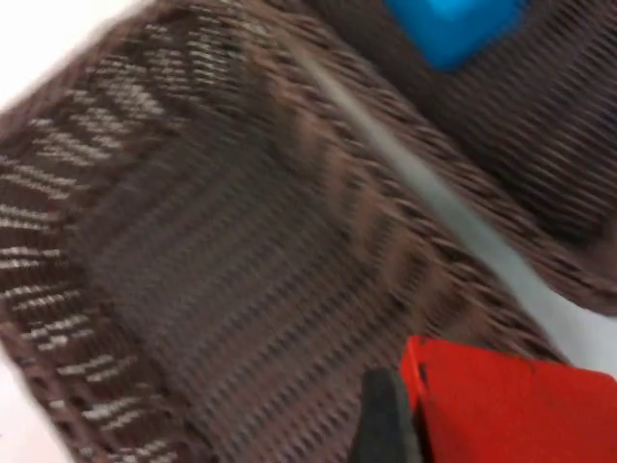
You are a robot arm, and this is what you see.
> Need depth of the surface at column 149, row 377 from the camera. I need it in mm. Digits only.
294
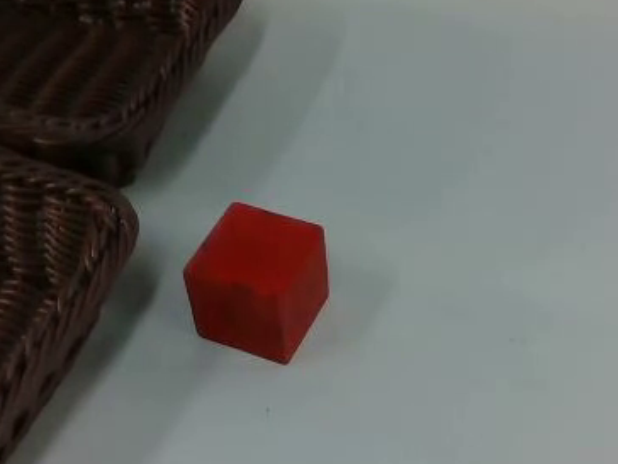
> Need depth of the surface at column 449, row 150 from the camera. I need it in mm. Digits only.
586
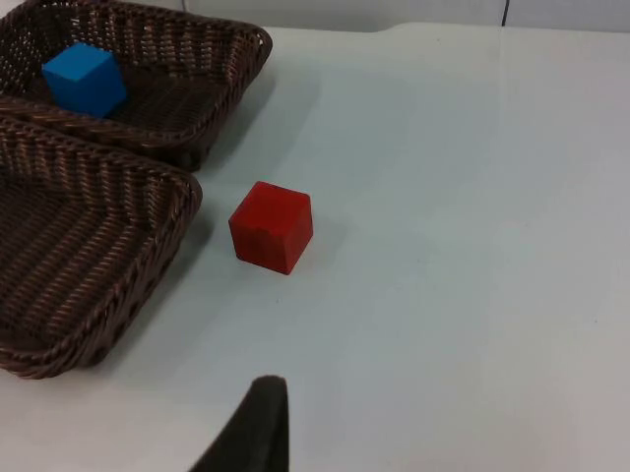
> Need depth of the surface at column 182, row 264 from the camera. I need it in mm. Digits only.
502
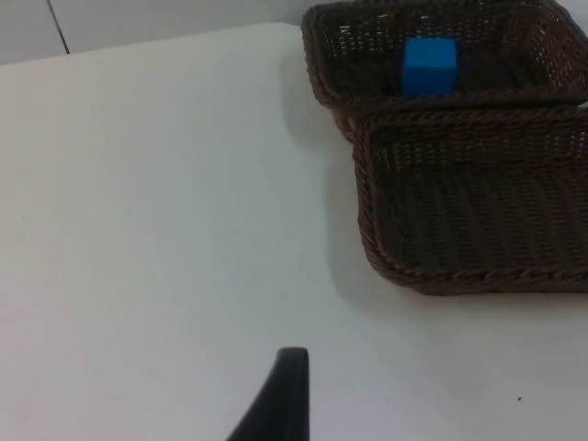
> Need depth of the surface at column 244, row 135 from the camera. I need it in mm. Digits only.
602
